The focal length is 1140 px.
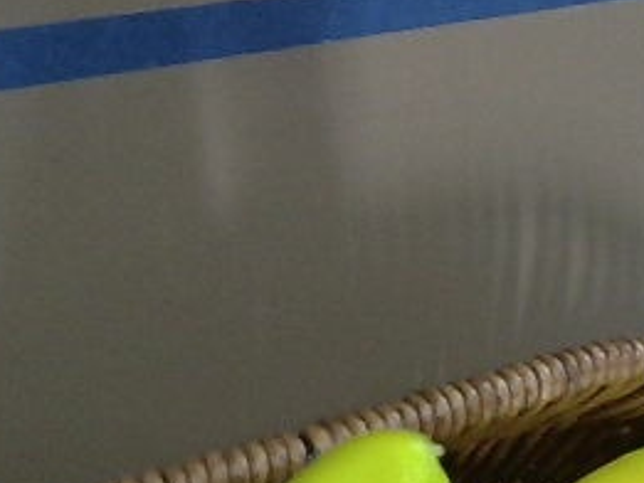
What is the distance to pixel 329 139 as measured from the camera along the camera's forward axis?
0.21 meters

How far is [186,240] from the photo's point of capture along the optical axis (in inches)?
8.01

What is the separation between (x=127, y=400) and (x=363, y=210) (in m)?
0.06

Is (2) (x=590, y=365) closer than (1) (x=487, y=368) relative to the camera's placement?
Yes

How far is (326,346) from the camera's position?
22.3cm

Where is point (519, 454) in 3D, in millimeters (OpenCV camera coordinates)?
(38, 41, 225)

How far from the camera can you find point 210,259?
207 mm

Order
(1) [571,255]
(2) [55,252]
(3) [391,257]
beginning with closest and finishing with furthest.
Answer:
1. (2) [55,252]
2. (3) [391,257]
3. (1) [571,255]

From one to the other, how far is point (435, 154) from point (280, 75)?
3.9 centimetres

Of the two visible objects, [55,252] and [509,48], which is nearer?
[55,252]

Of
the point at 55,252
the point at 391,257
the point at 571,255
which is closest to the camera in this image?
the point at 55,252

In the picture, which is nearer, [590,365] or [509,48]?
[590,365]

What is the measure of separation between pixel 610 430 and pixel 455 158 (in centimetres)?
6.1

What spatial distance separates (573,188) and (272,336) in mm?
78

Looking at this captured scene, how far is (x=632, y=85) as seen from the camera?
9.95 inches

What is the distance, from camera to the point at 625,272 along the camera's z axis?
26.2 cm

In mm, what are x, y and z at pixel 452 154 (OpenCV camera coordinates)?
(26, -18, 231)

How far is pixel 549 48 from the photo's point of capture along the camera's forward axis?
23.8 cm

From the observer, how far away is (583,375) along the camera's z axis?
19.9 centimetres

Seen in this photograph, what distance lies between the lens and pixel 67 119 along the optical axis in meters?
0.19

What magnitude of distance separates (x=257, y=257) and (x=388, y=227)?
2.9 cm

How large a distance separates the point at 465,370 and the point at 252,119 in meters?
0.07

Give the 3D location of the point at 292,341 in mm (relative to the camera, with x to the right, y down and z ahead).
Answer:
(-6, 19, 219)
